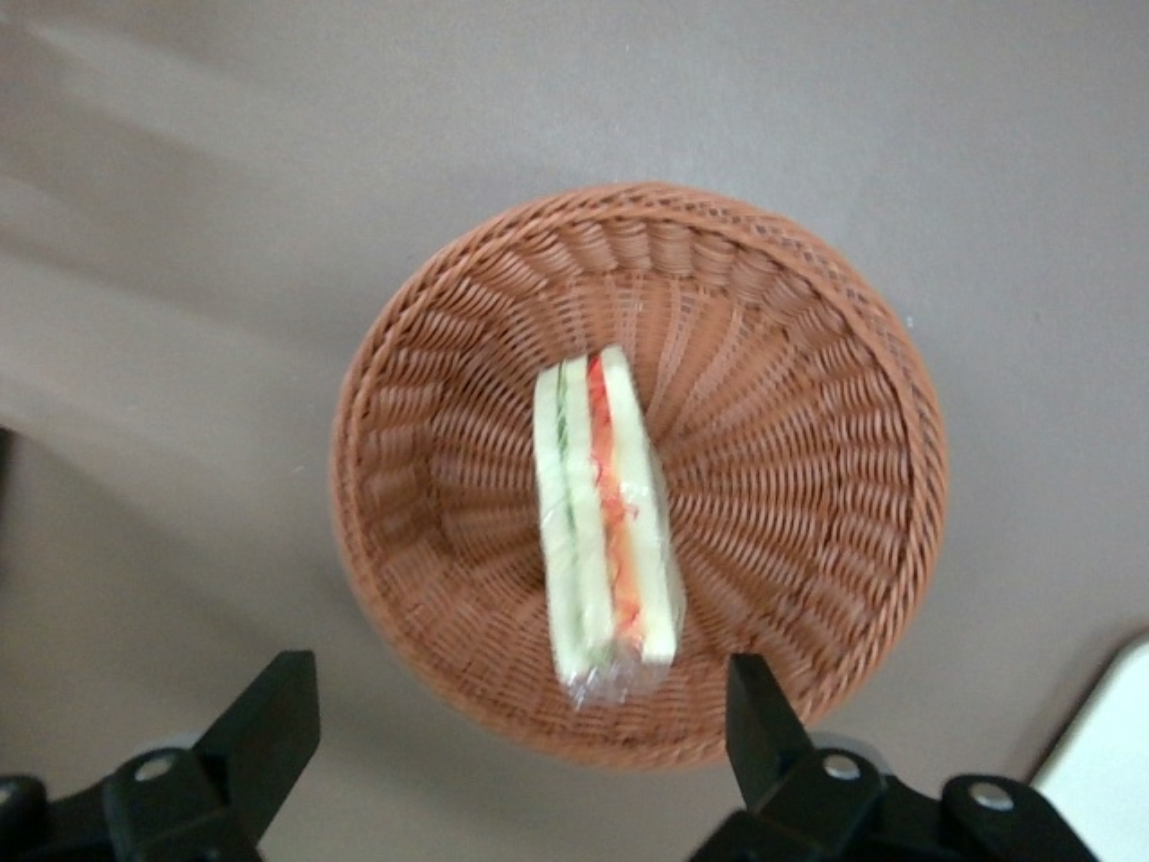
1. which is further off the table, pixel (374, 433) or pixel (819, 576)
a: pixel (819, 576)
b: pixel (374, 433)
b
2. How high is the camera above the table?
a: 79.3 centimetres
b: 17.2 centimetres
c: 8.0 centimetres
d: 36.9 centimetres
d
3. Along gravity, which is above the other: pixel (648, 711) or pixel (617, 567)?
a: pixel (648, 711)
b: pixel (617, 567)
b
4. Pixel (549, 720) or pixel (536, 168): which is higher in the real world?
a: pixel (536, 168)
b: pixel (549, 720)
b
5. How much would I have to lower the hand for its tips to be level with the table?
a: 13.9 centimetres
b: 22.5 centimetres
b
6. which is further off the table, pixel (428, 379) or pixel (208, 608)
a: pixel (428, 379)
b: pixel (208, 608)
a
